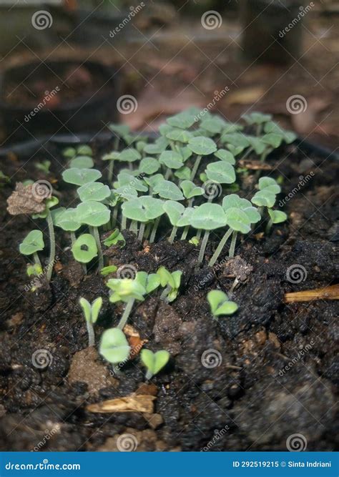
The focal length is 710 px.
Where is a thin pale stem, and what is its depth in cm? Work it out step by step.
Position in the image: (51, 247)
Endpoints: (48, 209), (48, 281)
Span in the image = 281 - 209 = 72 px
Physical span ≈ 1.8 cm
Depth = focal length · physical span / span in the image = 710 · 1.8 / 72 = 17.8 cm
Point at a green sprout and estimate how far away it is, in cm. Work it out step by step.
Position in the image: (207, 222)
Endpoints: (198, 262), (212, 204)
Span in the image = √((212 - 198)² + (262 - 204)²) = 60 px
Physical span ≈ 1.4 cm
Depth = focal length · physical span / span in the image = 710 · 1.4 / 60 = 16.6 cm
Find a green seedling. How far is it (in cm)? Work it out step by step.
Position in the image: (94, 221)
Endpoints: (89, 200), (103, 266)
Span in the image = √((103 - 89)² + (266 - 200)²) = 67 px
Physical span ≈ 1.6 cm
Depth = focal length · physical span / span in the image = 710 · 1.6 / 67 = 17.0 cm
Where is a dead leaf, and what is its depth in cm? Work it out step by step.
Position in the image: (125, 405)
Endpoints: (86, 407), (152, 402)
Span in the image = √((152 - 86)² + (407 - 402)²) = 66 px
Physical span ≈ 1.5 cm
Depth = focal length · physical span / span in the image = 710 · 1.5 / 66 = 16.1 cm
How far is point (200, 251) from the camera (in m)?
0.18
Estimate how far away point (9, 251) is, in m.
0.20
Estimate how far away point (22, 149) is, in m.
0.23
